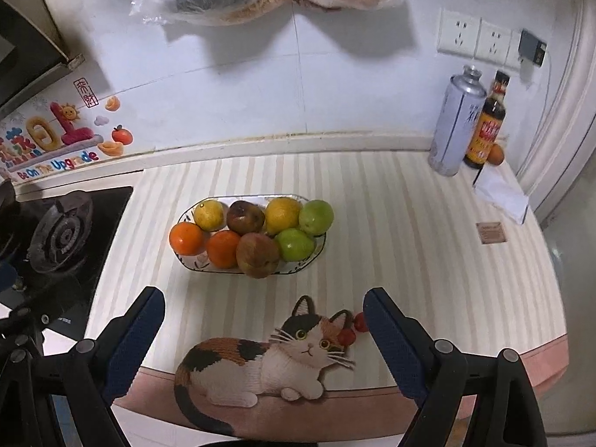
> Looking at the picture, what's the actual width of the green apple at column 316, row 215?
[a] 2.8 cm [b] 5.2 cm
b
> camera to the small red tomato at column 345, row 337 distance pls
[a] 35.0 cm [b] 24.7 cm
a
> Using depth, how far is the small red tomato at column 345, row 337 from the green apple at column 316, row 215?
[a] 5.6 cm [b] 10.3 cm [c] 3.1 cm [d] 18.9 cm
d
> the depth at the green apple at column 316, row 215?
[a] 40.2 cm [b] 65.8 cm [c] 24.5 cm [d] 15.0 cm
a
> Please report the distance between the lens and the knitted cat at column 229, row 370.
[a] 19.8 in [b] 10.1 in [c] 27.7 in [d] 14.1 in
d
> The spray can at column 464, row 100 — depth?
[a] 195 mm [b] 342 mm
b
